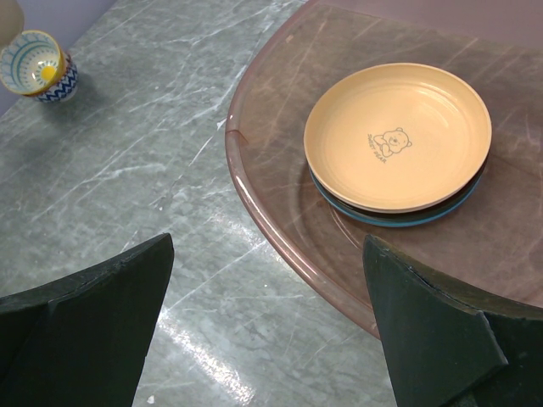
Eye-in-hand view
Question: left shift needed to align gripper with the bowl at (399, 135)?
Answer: no

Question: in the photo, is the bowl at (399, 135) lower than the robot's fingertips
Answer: no

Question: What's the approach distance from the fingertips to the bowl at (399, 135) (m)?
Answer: 0.232 m

